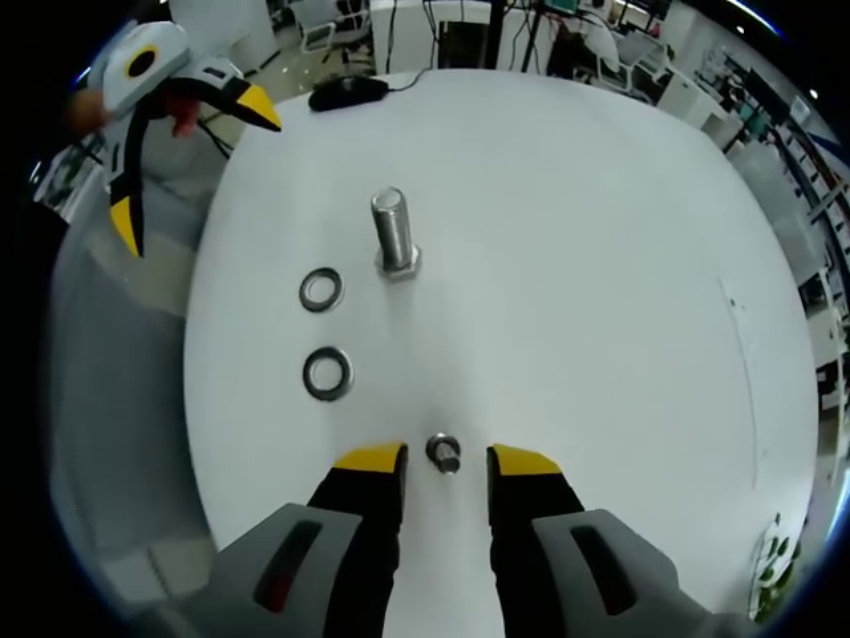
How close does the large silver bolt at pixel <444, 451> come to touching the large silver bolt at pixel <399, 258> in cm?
About 10.3 cm
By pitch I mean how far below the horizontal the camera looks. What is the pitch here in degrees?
About 71 degrees
